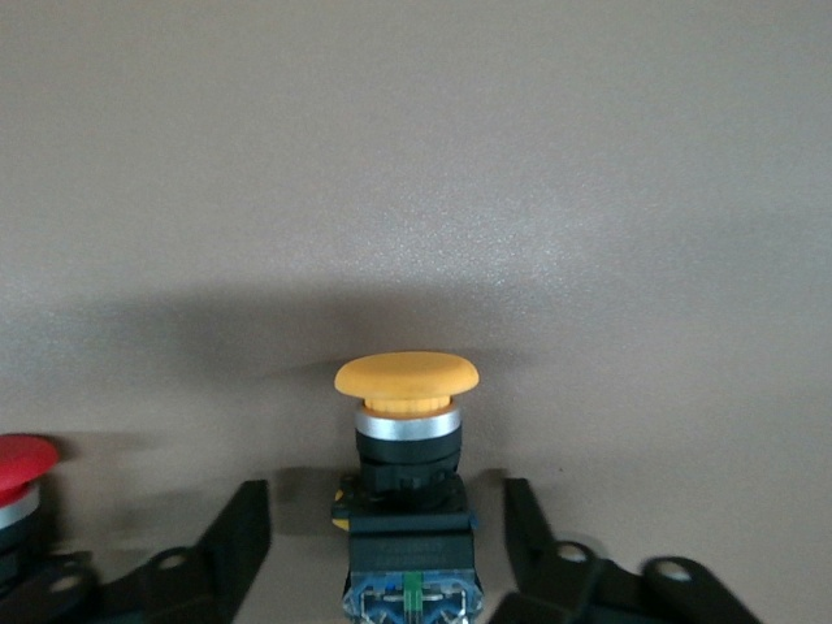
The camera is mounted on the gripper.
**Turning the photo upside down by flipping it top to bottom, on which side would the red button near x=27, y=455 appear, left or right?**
left

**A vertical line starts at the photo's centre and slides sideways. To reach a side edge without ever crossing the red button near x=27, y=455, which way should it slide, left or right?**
right

